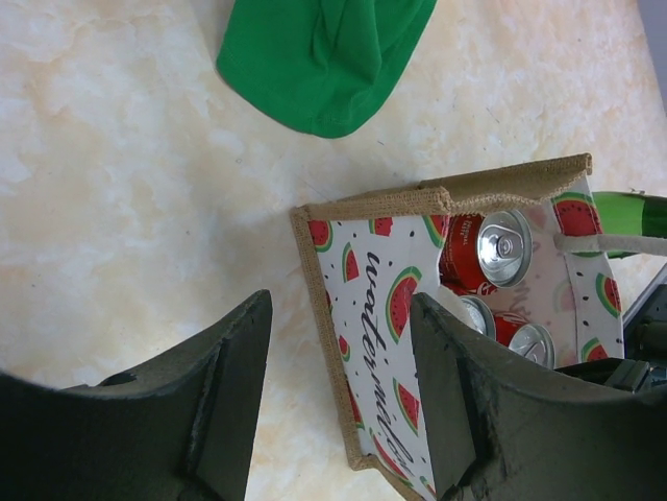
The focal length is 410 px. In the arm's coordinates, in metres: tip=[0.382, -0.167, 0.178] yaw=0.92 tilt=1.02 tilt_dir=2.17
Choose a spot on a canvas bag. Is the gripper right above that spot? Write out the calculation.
Canvas bag: at (369, 244)
Spot straight below the gripper: (242, 292)
Gap right in the image ≈ 0.055 m
Gap up in the image ≈ 0.030 m
Image right, in the arm's axes = (cos(yaw), sin(yaw)) = (cos(0.92), sin(0.92)) = (0.606, 0.796)
Image up, in the arm's axes = (-sin(yaw), cos(yaw)) = (-0.796, 0.606)
Move = gap right * image right + gap up * image up = 0.055 * (0.606, 0.796) + 0.030 * (-0.796, 0.606) = (0.009, 0.062) m
Goal = tip + move = (0.382, -0.167) + (0.009, 0.062) = (0.391, -0.105) m
Length of the move = sqrt(0.009^2 + 0.062^2) = 0.063 m
Lined up (within 0.02 m)? 0.063 >= 0.02, so no
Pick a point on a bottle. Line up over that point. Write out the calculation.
Bottle: at (638, 214)
Spot straight below the gripper: (242, 292)
Gap right in the image ≈ 0.326 m
Gap up in the image ≈ 0.064 m
Image right, in the arm's axes = (cos(yaw), sin(yaw)) = (cos(0.92), sin(0.92)) = (0.606, 0.796)
Image up, in the arm's axes = (-sin(yaw), cos(yaw)) = (-0.796, 0.606)
Move = gap right * image right + gap up * image up = 0.326 * (0.606, 0.796) + 0.064 * (-0.796, 0.606) = (0.147, 0.298) m
Goal = tip + move = (0.382, -0.167) + (0.147, 0.298) = (0.529, 0.131) m
Length of the move = sqrt(0.147^2 + 0.298^2) = 0.332 m
Lined up already (within 0.02 m)? 0.332 >= 0.02, so no
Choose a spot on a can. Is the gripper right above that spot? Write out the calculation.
Can: at (487, 253)
Spot straight below the gripper: (242, 292)
Gap right in the image ≈ 0.130 m
Gap up in the image ≈ 0.025 m
Image right, in the arm's axes = (cos(yaw), sin(yaw)) = (cos(0.92), sin(0.92)) = (0.606, 0.796)
Image up, in the arm's axes = (-sin(yaw), cos(yaw)) = (-0.796, 0.606)
Move = gap right * image right + gap up * image up = 0.130 * (0.606, 0.796) + 0.025 * (-0.796, 0.606) = (0.059, 0.119) m
Goal = tip + move = (0.382, -0.167) + (0.059, 0.119) = (0.441, -0.048) m
Length of the move = sqrt(0.059^2 + 0.119^2) = 0.133 m
Lined up (within 0.02 m)? 0.133 >= 0.02, so no
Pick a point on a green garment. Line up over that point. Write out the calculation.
Green garment: at (318, 63)
Spot straight below the gripper: (242, 292)
Gap right in the image ≈ 0.048 m
Gap up in the image ≈ 0.170 m
Image right, in the arm's axes = (cos(yaw), sin(yaw)) = (cos(0.92), sin(0.92)) = (0.606, 0.796)
Image up, in the arm's axes = (-sin(yaw), cos(yaw)) = (-0.796, 0.606)
Move = gap right * image right + gap up * image up = 0.048 * (0.606, 0.796) + 0.170 * (-0.796, 0.606) = (-0.106, 0.141) m
Goal = tip + move = (0.382, -0.167) + (-0.106, 0.141) = (0.276, -0.026) m
Length of the move = sqrt((-0.106)^2 + 0.141^2) = 0.176 m
Lined up already (within 0.02 m)? 0.176 >= 0.02, so no
